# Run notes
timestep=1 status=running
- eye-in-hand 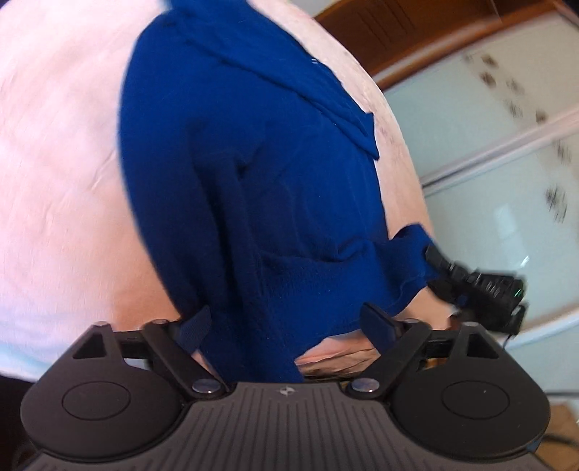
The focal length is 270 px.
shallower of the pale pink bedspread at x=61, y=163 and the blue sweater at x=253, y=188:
The pale pink bedspread
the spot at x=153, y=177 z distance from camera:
14.5 cm
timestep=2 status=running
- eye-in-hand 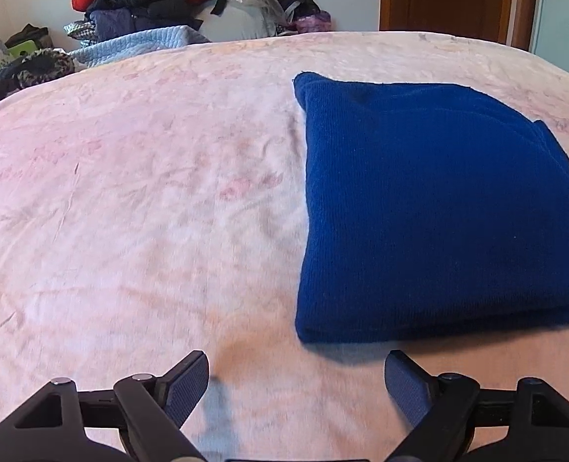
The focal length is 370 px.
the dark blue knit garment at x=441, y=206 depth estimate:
18.9 cm
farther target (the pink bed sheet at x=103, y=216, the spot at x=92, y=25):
The spot at x=92, y=25
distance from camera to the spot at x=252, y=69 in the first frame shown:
26.5 cm
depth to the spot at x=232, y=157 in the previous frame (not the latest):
19.0 cm
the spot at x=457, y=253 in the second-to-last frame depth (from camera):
88.4 cm
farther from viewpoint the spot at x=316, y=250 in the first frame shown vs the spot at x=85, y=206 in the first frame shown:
The spot at x=316, y=250 in the first frame shown
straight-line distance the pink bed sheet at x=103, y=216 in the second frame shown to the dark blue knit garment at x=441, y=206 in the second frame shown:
23.3 cm
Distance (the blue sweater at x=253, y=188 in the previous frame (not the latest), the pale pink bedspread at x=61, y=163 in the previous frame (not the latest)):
13.9 cm
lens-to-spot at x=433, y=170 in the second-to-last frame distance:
107.2 cm
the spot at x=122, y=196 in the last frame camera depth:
27.5 cm
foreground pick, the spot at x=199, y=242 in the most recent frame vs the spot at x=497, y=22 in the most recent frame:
The spot at x=199, y=242 in the most recent frame
